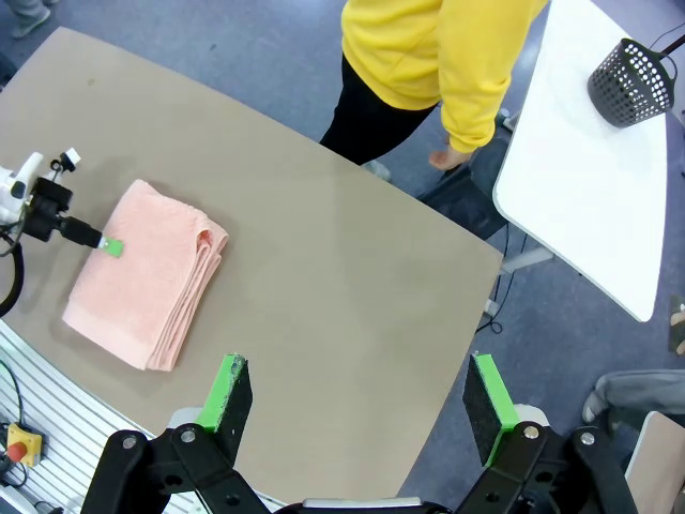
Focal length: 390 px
Prompt: The spot at pixel 491,94 nearer to the lens than the spot at pixel 420,284? Yes or no?
Response: Yes

Prompt: How far does the camera sit from the spot at pixel 255,364? (in centimeters) Number only.
Response: 60.9

Prompt: the camera and the spot at pixel 209,273 less than 40 cm apart? Yes or no?
Response: No

Prompt: What is the depth value of the spot at pixel 274,192? (in centimeters) Number only.
Response: 66.8

Prompt: What's the as-the-crow-flies distance from the spot at pixel 420,284 to the spot at pixel 491,94? (in centimeters) Number only.
Response: 34.9

